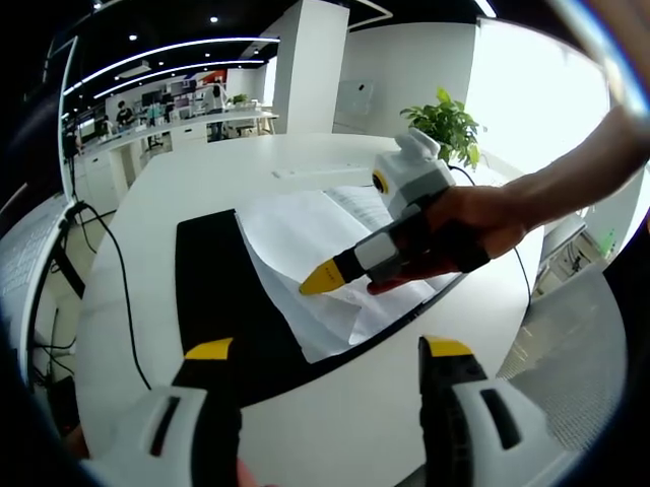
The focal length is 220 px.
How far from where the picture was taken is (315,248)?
0.304m

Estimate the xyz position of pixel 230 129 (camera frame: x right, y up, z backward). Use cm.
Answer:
(-194.3, 228.1, -350.4)

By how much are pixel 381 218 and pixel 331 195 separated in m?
0.117

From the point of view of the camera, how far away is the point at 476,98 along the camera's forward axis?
1568 millimetres

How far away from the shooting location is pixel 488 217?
147 mm

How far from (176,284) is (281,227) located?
18.3 cm

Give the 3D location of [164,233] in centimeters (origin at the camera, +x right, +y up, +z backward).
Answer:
(-28.3, 1.7, -29.1)

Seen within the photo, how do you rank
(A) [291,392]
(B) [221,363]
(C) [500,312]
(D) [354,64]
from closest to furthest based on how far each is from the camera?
1. (B) [221,363]
2. (A) [291,392]
3. (C) [500,312]
4. (D) [354,64]

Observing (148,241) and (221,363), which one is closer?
(221,363)

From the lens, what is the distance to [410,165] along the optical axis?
0.178m

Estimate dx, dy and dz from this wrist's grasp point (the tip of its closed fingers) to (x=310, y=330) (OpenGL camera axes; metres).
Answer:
(-0.021, -0.029, -0.088)

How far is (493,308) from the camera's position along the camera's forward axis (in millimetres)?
242

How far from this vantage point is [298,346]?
18.9 centimetres

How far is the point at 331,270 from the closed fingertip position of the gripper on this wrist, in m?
0.080

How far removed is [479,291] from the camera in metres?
0.270

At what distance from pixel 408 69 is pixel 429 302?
3196mm

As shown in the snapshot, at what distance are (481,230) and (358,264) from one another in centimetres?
11.9

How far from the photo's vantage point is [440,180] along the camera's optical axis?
0.171 meters

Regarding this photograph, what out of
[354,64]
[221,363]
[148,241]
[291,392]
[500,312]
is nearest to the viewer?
[221,363]

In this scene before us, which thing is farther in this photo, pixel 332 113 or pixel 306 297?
pixel 332 113

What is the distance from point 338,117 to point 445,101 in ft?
10.197

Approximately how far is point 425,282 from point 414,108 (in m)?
0.918

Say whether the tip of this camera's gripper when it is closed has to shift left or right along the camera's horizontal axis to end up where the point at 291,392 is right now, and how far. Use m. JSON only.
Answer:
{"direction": "left", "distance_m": 0.035}

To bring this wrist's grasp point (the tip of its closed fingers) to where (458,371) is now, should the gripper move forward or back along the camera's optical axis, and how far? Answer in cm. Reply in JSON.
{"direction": "back", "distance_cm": 5.0}

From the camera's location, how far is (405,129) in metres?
2.474

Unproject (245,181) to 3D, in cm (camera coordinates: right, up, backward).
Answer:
(-19.9, 15.1, -47.4)

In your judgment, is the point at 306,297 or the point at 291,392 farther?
the point at 306,297
